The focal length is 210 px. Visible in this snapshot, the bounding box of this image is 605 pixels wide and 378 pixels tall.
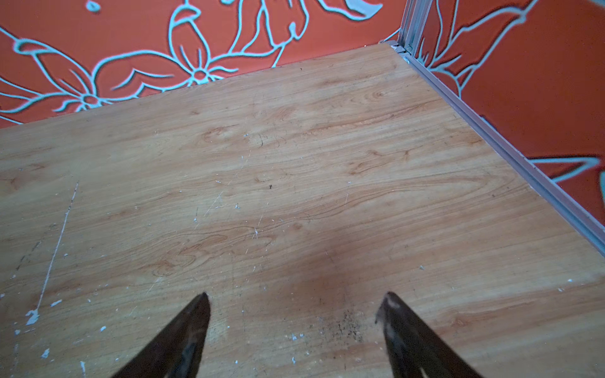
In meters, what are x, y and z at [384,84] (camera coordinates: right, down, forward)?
(0.152, -0.158, 0.363)

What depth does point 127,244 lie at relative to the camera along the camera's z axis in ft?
0.812

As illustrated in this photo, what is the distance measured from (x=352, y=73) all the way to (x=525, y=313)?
1.220ft

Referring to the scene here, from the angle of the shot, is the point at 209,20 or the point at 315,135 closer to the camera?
the point at 315,135

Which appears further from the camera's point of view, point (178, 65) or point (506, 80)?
point (178, 65)

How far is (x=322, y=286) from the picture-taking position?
20.0 centimetres

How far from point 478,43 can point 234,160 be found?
425 millimetres

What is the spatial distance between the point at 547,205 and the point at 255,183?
12.59 inches

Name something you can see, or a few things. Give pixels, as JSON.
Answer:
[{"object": "metal frame rail", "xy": [510, 153]}]

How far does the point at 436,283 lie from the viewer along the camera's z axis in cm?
19.1

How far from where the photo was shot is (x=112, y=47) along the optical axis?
0.389 metres

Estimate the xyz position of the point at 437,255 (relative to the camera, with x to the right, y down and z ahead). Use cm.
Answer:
(13.7, 6.6, 20.4)

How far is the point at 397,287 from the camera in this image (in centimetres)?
19.3

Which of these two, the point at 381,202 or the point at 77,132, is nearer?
the point at 381,202

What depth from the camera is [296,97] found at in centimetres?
37.0

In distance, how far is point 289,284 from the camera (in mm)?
204

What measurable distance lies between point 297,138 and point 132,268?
9.75 inches

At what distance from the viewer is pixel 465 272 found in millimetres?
193
